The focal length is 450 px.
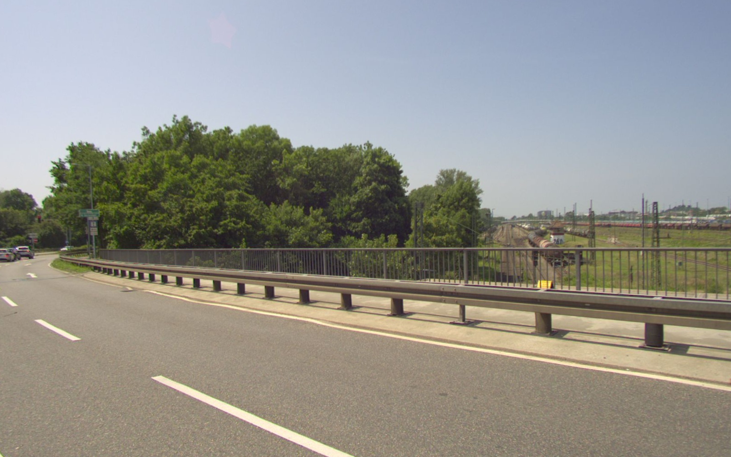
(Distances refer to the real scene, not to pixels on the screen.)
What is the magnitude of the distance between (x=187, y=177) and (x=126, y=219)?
682 centimetres

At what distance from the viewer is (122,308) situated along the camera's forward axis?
9.68m

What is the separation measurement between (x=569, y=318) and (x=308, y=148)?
212ft

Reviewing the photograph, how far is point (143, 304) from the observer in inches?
414

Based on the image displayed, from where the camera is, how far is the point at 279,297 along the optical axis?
1049 cm

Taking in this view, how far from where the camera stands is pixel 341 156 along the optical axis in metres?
71.1

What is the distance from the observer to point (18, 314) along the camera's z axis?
8.72 metres

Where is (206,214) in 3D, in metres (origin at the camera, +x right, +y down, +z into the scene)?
(-12.92, -1.11, 36.03)

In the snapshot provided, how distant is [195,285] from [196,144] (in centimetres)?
4810

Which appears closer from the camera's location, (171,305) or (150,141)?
(171,305)

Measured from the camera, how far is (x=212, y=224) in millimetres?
36216

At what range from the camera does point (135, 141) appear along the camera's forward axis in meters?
55.3

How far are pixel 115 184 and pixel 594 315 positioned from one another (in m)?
42.1

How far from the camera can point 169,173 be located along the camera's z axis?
4203cm

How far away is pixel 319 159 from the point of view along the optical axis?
68.9 meters

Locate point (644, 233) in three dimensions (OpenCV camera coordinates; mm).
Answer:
(28372, 565, 48660)

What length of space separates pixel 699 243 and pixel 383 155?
62273mm

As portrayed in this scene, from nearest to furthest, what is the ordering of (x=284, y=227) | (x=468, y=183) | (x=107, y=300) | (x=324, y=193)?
1. (x=107, y=300)
2. (x=284, y=227)
3. (x=324, y=193)
4. (x=468, y=183)

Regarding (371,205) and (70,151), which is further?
(371,205)

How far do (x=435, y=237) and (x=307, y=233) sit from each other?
13.4 metres

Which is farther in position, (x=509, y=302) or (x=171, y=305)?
(x=171, y=305)

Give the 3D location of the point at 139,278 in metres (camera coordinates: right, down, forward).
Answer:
(-8.83, 1.88, 17.09)

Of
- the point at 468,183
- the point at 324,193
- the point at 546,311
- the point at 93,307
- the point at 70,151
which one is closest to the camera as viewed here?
the point at 546,311
